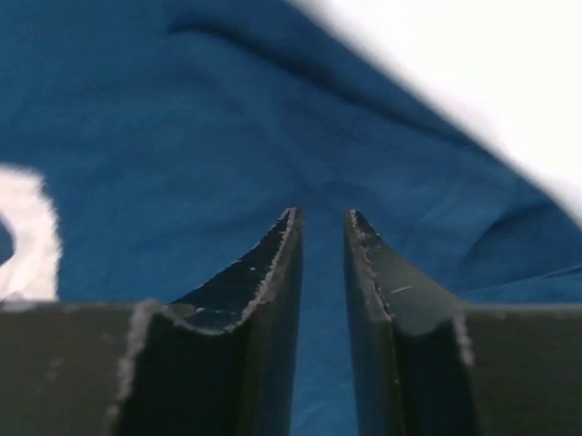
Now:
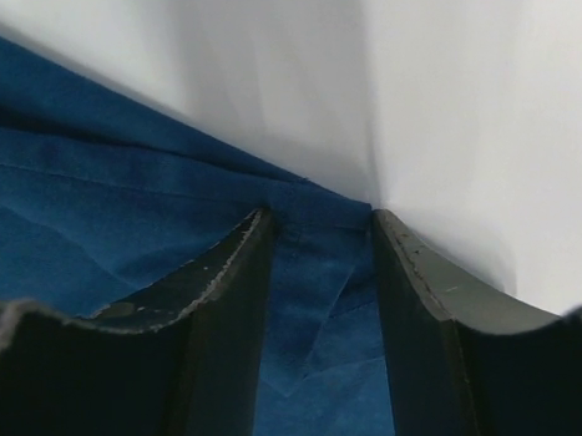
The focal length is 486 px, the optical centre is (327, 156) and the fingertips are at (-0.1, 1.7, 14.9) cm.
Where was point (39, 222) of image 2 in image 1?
[274, 140]
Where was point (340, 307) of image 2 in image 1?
[480, 243]
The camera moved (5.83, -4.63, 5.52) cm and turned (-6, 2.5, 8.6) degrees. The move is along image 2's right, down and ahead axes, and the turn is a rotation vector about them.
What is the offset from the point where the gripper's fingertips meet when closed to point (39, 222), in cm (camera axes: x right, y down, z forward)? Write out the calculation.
Match in image 1: (274, 140)
Lens distortion: small
With the camera's turn undone = (274, 140) rotated by (6, -2.5, -8.6) degrees = (246, 98)
Parallax in x = 246 - 39 = 207 px
Pixels from centre = 246 - 327 = -81 px
Depth = (focal length × move right - pixels from centre × move ahead) / parallax = (486 × 5.83 - (-81) × 5.52) / 207 = (2833.38 - (-447.12)) / 207 = 3280.5 / 207 = 15.8 cm
Right of the camera ≈ -9.6 cm
Down from the camera ≈ 2.2 cm
Offset = (right, down, depth) - fingertips = (-9.6, 2.2, 15.8) - (-0.1, 1.7, 14.9) = (-9.5, 0.5, 0.9) cm
Between the fingers? no
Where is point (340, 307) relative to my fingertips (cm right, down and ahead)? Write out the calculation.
Match in image 1: (480, 243)
Lens distortion: small
With the camera's turn undone = (480, 243) rotated by (6, -2.5, -8.6) degrees = (463, 169)
Parallax in y = 169 - 307 = -138 px
Pixels from centre = 169 - 156 = 13 px
Depth = (focal length × move down - pixels from centre × move ahead) / parallax = (486 × (-4.63) - 13 × 5.52) / (-138) = (-2250.18 - 71.76) / (-138) = -2321.94 / (-138) = 16.8 cm
Right of the camera = (x - centre x) × depth / focal length = (340 - 327) × 16.8 / 486 = 0.4 cm
Down from the camera = (y - centre y) × depth / focal length = (307 - 156) × 16.8 / 486 = 5.2 cm
Offset = (right, down, depth) - fingertips = (0.4, 5.2, 16.8) - (-0.1, 1.7, 14.9) = (0.5, 3.5, 1.9) cm
Between the fingers? no
